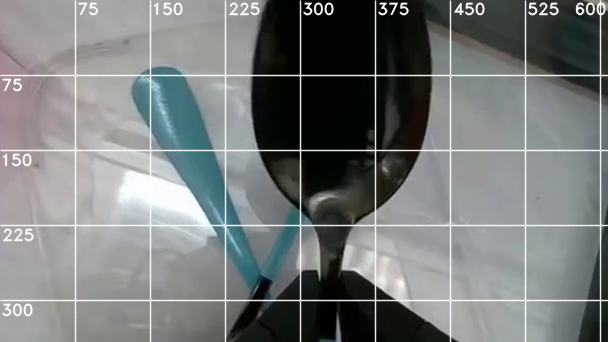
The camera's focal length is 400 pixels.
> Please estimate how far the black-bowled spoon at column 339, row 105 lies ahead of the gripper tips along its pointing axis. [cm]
approx. 1.6 cm
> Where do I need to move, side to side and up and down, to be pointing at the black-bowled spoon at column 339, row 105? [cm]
0.2 cm to the right, 4.6 cm up
